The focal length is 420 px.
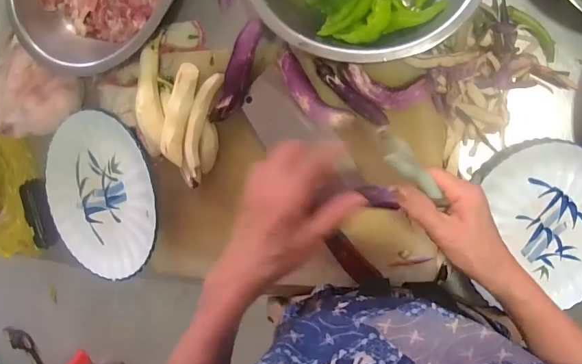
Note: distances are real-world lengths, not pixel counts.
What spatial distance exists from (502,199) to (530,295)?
6.81 inches

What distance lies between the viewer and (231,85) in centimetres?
48.4

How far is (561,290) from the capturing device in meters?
0.477

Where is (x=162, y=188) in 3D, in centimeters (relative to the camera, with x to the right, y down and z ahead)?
(-17.5, 0.9, 55.6)

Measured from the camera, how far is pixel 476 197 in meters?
0.348

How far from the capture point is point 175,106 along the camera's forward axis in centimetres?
47.5

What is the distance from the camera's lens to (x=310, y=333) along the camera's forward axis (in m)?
0.318

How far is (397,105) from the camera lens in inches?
17.98

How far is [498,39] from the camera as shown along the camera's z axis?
44.7 cm

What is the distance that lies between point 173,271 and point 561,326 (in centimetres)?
49.5

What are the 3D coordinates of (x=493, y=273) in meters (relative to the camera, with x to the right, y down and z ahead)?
(0.178, 0.083, 0.339)

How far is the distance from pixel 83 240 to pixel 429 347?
52.6cm

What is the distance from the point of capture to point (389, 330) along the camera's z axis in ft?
0.958

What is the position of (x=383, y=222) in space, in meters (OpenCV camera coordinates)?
(0.116, 0.051, 0.519)

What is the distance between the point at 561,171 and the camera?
1.496 ft
